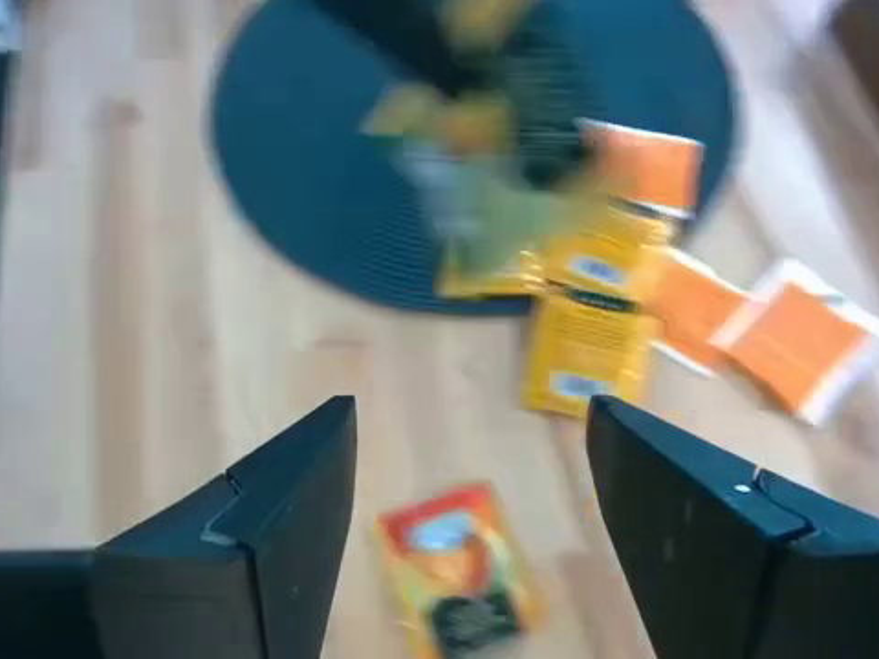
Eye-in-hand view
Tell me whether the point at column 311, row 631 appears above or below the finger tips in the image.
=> Below
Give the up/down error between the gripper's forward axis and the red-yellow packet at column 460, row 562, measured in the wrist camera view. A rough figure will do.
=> Down 16 cm
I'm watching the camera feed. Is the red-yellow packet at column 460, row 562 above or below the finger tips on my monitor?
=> Below
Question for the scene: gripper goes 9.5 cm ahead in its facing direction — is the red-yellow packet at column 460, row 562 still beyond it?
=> Yes
